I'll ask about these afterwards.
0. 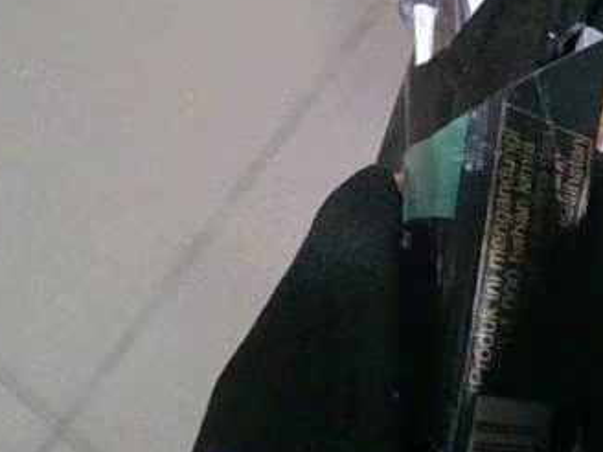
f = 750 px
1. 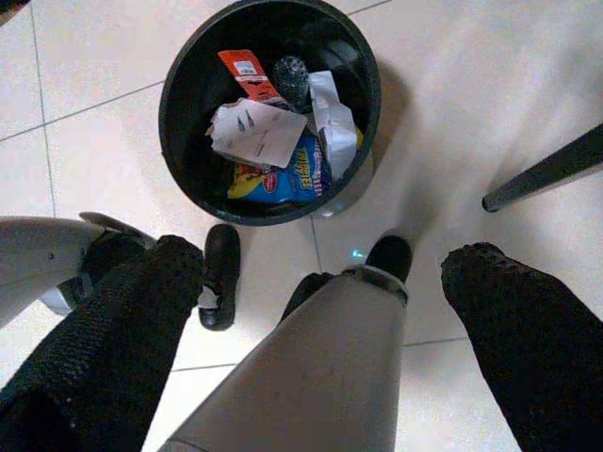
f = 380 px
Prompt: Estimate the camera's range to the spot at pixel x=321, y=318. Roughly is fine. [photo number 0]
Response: 7 cm.

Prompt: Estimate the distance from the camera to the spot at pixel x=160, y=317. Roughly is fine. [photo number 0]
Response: 70 cm.

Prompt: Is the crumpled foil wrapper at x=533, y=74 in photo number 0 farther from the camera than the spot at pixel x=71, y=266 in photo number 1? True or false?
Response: False.

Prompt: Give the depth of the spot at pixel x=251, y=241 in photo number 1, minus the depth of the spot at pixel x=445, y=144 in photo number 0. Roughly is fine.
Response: 58 cm.

